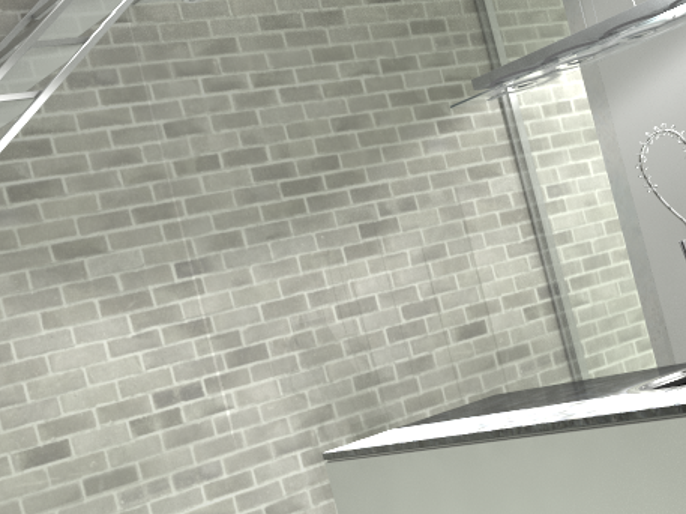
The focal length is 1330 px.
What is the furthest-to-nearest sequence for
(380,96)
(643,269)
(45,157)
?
(380,96), (643,269), (45,157)

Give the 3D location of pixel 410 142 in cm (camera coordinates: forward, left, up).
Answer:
(678, -34, 57)

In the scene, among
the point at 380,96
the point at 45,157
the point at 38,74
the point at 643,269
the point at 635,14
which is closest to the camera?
the point at 635,14

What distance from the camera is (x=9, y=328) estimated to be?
527 centimetres

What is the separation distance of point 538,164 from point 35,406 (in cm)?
311

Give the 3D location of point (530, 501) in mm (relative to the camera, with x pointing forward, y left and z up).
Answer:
(3956, -562, -730)

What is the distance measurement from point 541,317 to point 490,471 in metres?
3.12

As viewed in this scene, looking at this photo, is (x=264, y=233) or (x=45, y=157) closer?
(x=45, y=157)

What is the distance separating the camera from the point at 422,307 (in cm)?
662

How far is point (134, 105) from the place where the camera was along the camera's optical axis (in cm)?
583

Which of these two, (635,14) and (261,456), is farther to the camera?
(261,456)

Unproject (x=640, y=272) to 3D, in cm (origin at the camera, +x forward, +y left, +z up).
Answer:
(590, -131, -7)

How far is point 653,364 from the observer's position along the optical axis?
674 centimetres

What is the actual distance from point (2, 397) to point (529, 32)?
3.40 m

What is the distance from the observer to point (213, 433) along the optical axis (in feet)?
18.8

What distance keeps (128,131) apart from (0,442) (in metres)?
1.48

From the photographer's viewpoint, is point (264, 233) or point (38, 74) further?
point (264, 233)

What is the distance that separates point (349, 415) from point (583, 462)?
2.53m

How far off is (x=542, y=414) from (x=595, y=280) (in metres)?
2.94

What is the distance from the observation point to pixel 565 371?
23.4 feet

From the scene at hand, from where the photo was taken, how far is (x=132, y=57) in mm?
5878

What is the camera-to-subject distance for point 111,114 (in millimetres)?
5755

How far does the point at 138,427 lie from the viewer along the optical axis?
18.1 feet
